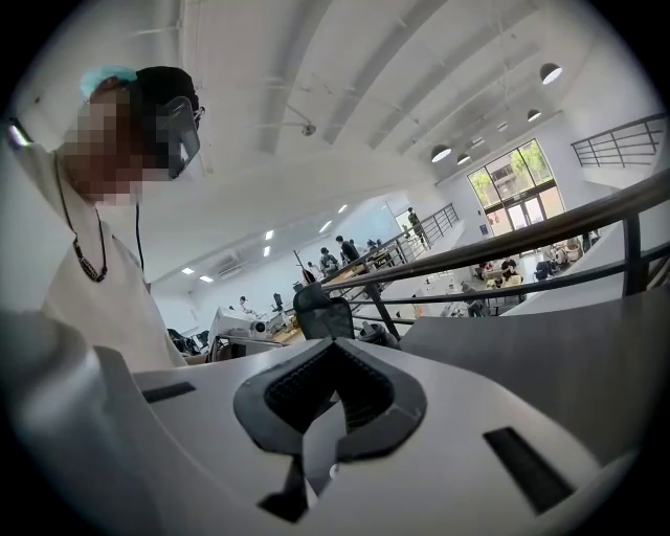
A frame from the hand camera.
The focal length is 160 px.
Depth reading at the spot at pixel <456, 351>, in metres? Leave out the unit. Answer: 0.432
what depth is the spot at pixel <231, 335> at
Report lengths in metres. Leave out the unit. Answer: 0.228
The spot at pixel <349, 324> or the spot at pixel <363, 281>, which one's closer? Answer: spot at pixel <349, 324>
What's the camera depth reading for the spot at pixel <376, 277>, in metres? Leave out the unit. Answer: 1.035
